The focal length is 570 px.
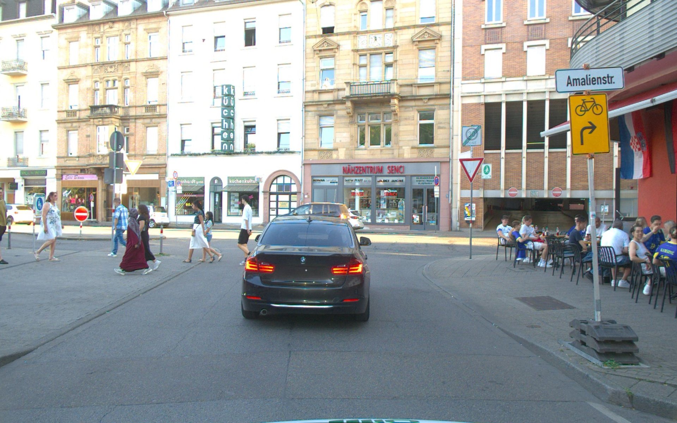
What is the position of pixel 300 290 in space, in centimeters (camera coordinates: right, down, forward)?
(-54, 98, 705)

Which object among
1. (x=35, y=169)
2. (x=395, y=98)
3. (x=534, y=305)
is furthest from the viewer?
(x=35, y=169)

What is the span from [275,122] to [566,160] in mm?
20248

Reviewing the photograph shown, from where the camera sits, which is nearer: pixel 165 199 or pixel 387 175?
pixel 387 175

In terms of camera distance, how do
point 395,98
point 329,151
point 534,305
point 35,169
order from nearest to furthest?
point 534,305
point 395,98
point 329,151
point 35,169

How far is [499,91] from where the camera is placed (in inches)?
1435

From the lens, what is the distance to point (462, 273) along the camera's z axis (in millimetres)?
13625

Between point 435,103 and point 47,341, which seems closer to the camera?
point 47,341

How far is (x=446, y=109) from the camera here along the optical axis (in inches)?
1484

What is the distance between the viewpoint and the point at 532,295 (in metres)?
10.3

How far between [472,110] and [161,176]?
24644 millimetres

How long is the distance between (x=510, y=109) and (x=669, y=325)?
34420 mm

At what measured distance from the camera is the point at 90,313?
854 centimetres

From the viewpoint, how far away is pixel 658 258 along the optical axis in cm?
859

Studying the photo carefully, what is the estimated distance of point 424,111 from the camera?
38401mm

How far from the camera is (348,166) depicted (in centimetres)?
3993

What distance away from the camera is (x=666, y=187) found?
38.7 feet

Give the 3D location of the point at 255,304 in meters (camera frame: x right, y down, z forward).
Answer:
(-1.11, 1.14, 7.12)

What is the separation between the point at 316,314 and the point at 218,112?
1525 inches

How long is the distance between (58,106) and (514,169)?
3832 centimetres

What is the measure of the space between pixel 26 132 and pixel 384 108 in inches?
1299

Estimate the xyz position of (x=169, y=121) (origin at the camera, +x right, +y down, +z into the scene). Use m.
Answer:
(-13.86, -6.54, 45.14)

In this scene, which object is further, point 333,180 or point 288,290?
point 333,180
